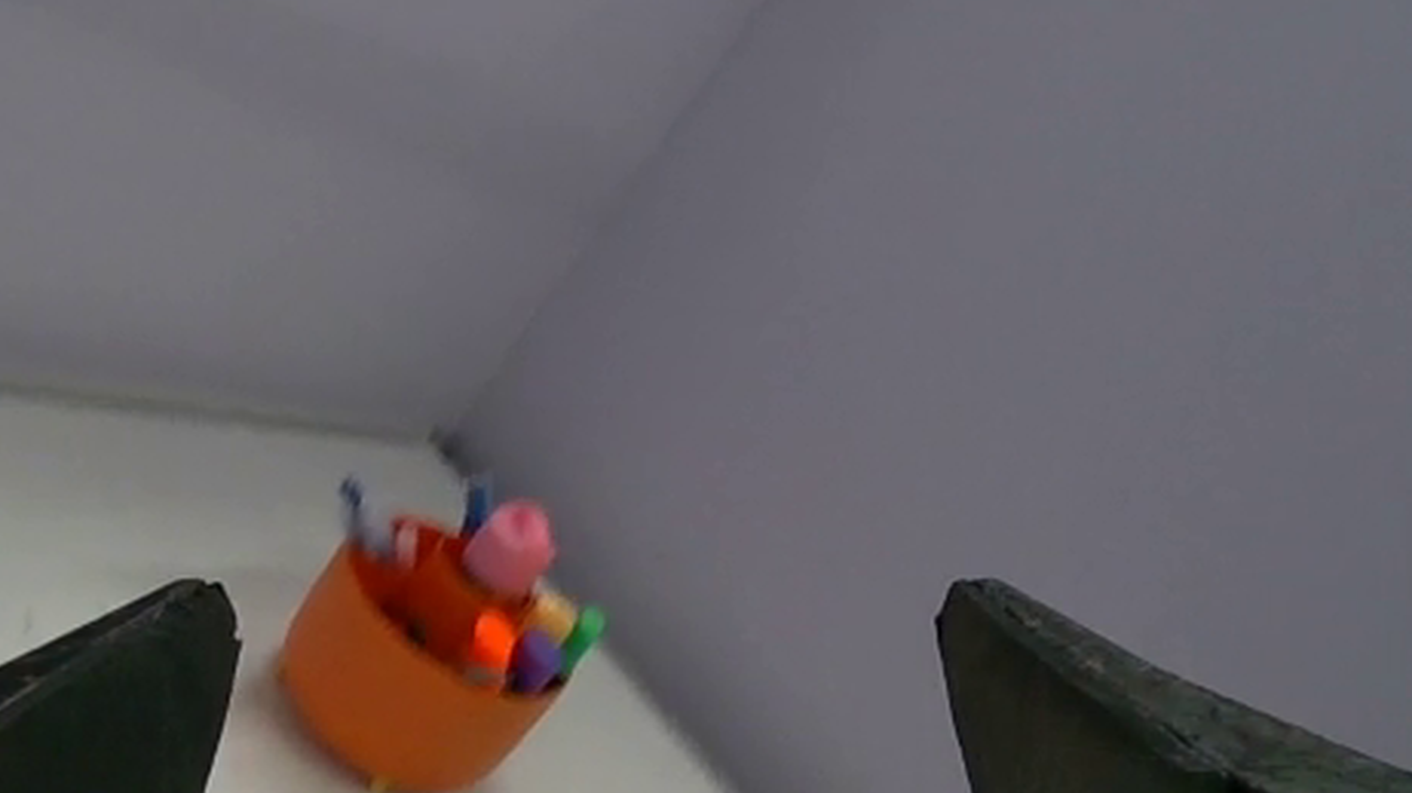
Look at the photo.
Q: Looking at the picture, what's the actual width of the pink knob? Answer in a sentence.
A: The pink knob is approximately 43 mm in width.
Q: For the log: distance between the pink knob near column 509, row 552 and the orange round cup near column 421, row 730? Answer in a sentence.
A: A straight line from the pink knob near column 509, row 552 to the orange round cup near column 421, row 730 would be 103 mm long.
